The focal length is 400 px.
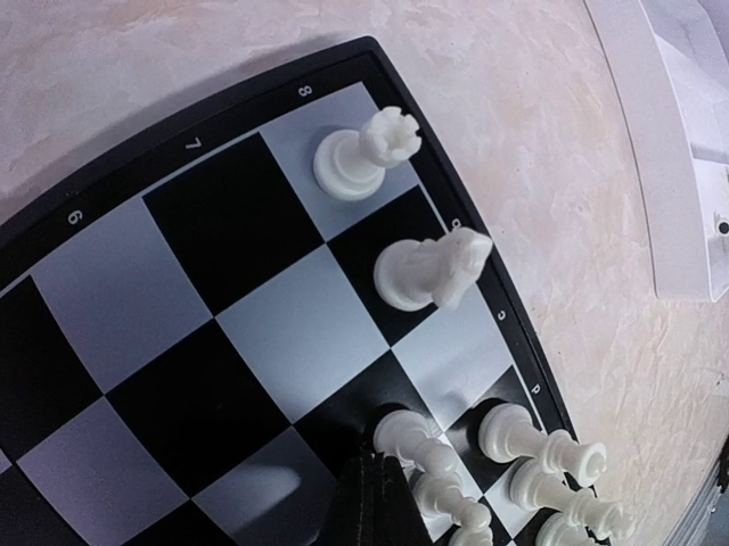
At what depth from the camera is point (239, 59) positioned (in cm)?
10.4

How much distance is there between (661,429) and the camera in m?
0.202

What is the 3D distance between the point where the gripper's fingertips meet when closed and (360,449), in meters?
0.007

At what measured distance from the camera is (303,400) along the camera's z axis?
9.2 centimetres

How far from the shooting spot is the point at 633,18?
0.531ft

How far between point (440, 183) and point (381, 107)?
0.089ft

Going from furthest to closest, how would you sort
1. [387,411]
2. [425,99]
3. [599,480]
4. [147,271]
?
[599,480], [425,99], [387,411], [147,271]

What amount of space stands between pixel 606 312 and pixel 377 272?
0.135 m

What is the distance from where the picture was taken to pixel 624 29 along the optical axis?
17.0cm

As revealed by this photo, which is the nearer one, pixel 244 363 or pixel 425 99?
pixel 244 363

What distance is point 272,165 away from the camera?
3.59 inches

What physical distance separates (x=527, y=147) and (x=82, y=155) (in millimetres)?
157

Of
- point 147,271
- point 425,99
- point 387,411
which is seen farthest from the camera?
point 425,99

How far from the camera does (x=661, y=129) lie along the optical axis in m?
0.171

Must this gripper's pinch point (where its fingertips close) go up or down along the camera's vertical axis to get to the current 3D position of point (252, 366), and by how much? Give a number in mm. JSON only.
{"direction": "up", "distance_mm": 30}

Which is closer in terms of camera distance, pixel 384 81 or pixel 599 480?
pixel 384 81

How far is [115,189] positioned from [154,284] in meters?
0.023

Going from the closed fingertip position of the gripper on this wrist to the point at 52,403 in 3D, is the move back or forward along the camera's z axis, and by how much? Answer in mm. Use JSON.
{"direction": "back", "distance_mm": 27}

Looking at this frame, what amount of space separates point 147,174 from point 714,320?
0.393 meters

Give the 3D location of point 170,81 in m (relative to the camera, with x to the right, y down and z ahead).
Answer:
(-0.055, -0.054, 0.095)

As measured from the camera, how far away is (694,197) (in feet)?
0.528

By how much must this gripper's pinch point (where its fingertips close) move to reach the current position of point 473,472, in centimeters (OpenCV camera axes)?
(3.2, 1.1, 1.8)

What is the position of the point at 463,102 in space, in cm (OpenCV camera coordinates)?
(3.6, -6.3, 13.7)

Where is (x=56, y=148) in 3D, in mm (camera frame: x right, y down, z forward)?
(-83, -34, 82)

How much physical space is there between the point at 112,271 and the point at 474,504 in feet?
0.339

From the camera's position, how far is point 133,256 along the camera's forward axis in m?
0.078

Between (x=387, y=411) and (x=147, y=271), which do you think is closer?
(x=147, y=271)
